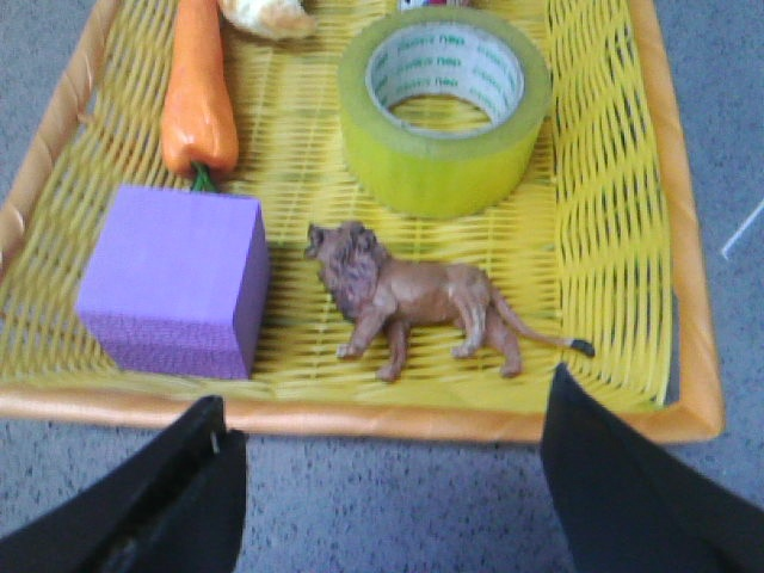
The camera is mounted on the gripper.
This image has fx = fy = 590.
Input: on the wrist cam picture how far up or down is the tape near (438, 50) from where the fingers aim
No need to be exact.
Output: 0.07 m up
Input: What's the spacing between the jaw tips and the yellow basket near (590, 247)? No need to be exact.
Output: 0.21 m
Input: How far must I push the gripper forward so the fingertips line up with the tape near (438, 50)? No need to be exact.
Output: 0.27 m
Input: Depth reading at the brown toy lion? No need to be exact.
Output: 0.26 m
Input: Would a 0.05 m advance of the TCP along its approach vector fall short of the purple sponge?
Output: yes
